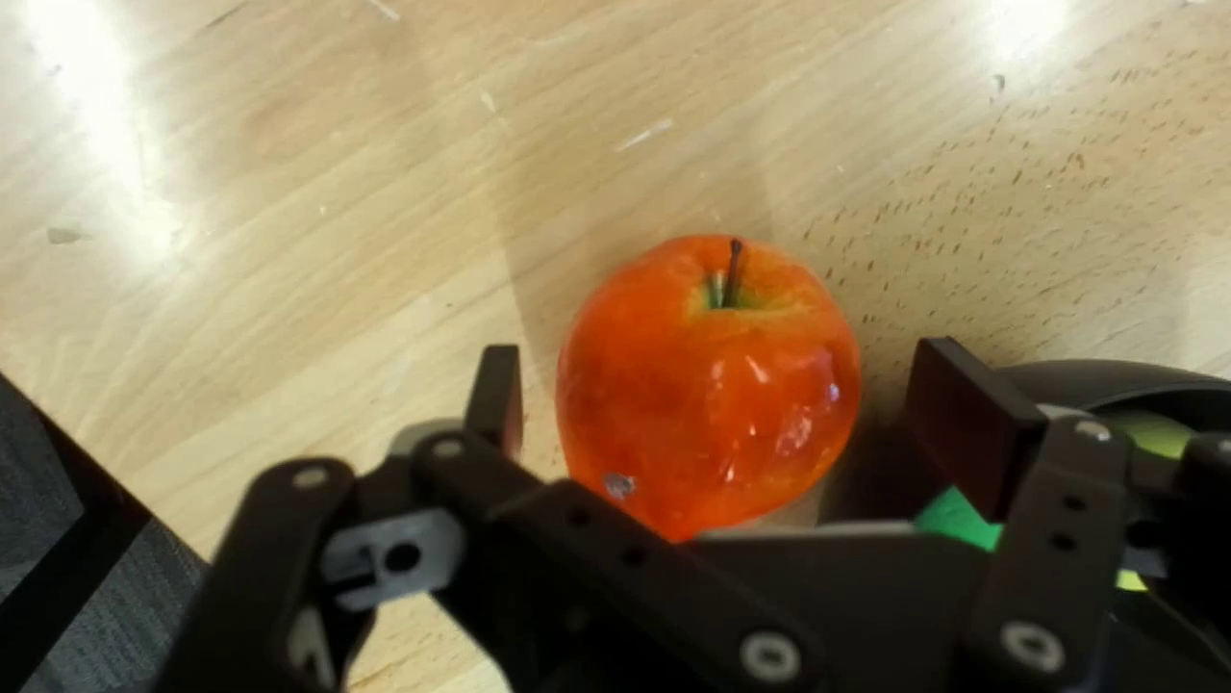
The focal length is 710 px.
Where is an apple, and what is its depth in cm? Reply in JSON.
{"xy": [707, 378], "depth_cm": 14.5}
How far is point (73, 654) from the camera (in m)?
1.04
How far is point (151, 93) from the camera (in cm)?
18.4
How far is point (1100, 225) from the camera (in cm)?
21.9
